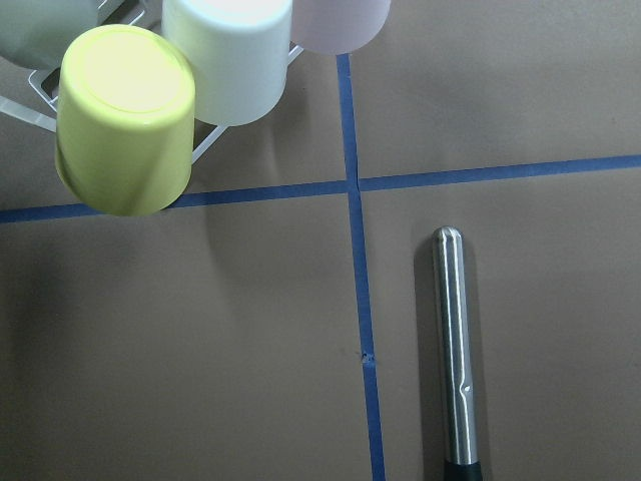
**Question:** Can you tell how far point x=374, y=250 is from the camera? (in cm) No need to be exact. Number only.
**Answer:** 36

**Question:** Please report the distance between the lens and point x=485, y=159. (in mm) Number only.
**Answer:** 359

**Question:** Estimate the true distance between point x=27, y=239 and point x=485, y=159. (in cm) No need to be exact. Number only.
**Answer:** 36

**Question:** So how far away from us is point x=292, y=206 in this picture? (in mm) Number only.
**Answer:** 360

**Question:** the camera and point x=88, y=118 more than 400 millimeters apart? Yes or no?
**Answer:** No.

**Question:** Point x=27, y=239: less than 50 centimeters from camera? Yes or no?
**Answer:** Yes.

